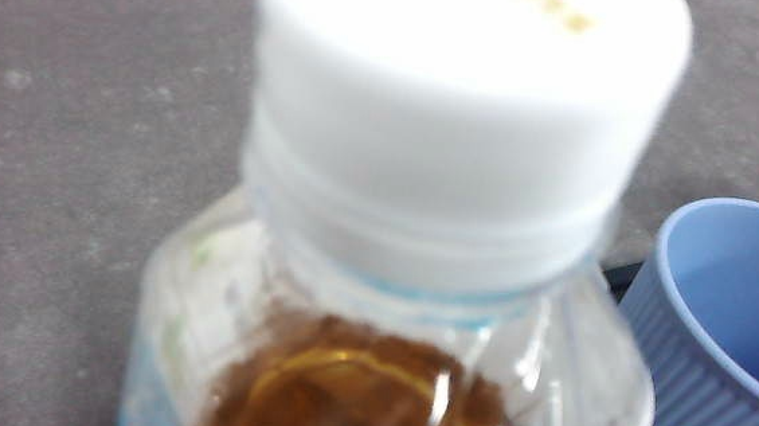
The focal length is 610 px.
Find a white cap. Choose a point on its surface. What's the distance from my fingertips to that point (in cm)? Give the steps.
Where the fingertips would meet: pixel (362, 397), depth ≈ 12.3 cm
White cap: pixel (465, 82), depth ≈ 31.8 cm
Forward = object depth - fingertip depth = 31.8 - 12.3 = 19.5 cm
Right of the fingertips ≈ 5.5 cm
Down from the fingertips ≈ -11.7 cm
Distance = sqrt(forward^2 + right^2 + down^2) = sqrt(19.5^2 + 5.5^2 + (-11.7)^2) = 23.4 cm
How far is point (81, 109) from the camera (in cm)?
34.7
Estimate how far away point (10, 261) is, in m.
0.273
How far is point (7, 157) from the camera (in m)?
0.314
